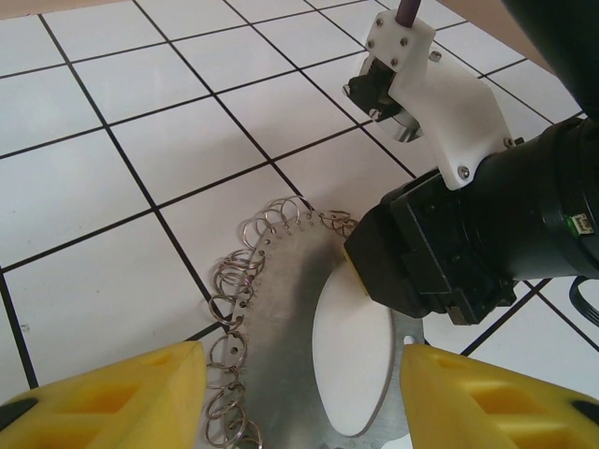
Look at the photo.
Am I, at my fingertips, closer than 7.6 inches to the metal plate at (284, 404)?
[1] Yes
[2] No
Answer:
[1] Yes
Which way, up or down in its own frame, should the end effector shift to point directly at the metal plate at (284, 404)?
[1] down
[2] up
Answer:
[1] down
